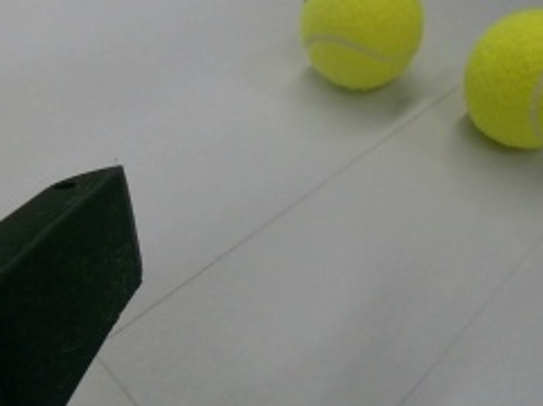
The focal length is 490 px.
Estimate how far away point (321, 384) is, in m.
0.168
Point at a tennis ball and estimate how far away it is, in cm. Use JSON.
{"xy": [537, 66], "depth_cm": 21.3}
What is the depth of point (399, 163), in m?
0.244
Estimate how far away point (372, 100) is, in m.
0.276
